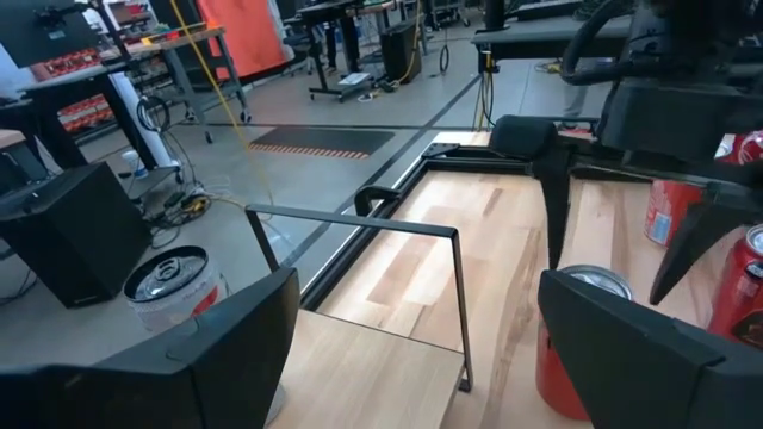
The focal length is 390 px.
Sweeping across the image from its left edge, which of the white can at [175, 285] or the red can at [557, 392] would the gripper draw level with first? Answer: the white can
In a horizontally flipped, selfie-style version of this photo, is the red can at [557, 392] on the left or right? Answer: left
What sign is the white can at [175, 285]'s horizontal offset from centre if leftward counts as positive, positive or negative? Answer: positive
